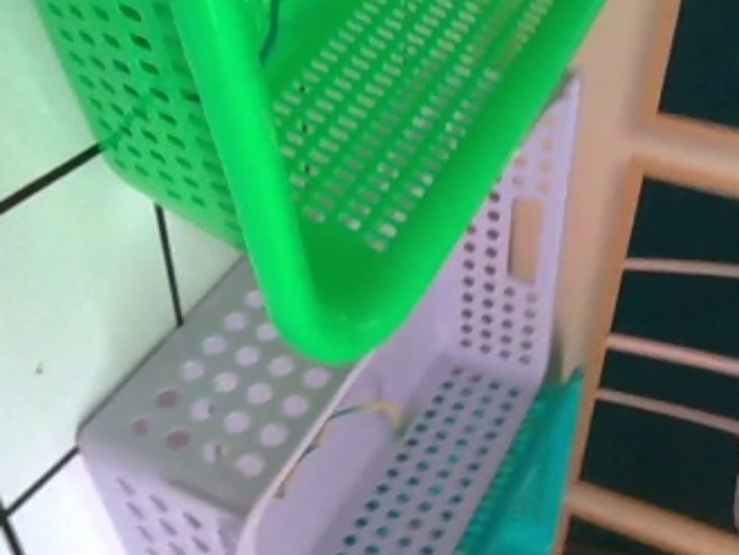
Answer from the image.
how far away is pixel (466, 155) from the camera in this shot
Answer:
around 13.2 in
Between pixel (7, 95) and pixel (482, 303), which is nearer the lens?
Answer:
pixel (7, 95)
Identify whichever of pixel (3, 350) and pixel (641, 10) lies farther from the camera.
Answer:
pixel (641, 10)
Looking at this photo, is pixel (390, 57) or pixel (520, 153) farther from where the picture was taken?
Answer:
pixel (520, 153)
